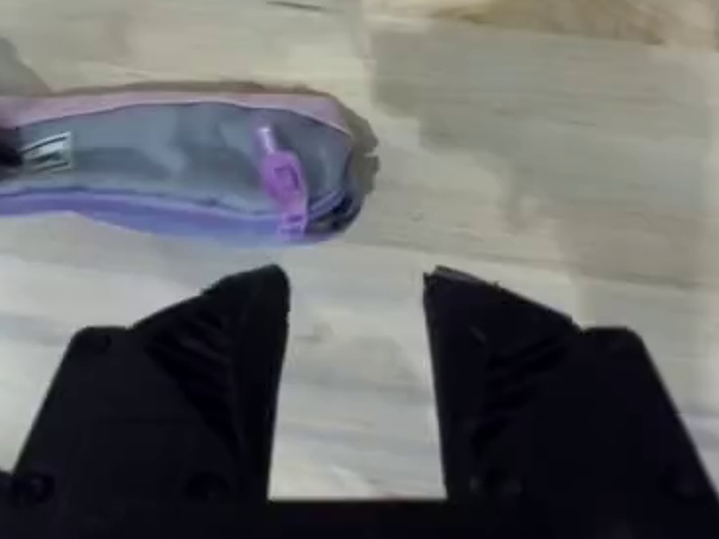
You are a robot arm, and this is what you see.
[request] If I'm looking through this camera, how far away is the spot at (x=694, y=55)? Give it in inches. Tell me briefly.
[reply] Roughly 14.2 inches from the viewpoint.
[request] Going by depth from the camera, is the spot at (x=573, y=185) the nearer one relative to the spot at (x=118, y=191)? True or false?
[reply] false
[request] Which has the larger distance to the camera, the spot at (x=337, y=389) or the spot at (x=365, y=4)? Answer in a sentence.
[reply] The spot at (x=337, y=389) is the farther one.
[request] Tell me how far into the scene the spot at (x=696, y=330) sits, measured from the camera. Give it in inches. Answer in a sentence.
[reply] That's 17.1 inches.
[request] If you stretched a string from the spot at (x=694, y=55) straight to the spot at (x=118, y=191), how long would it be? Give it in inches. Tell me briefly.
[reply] Looks like 11.6 inches.
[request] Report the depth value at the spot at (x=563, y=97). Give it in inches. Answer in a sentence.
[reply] The camera is 14.9 inches from the spot at (x=563, y=97).
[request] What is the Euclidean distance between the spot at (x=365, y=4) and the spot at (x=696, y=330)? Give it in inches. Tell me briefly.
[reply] Looks like 10.7 inches.
